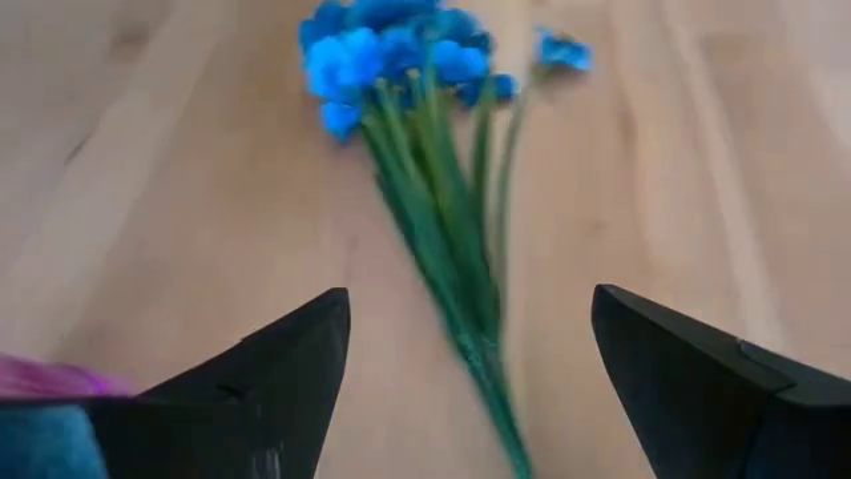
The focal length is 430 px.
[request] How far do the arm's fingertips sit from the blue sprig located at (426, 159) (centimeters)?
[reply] Roughly 11.7cm.
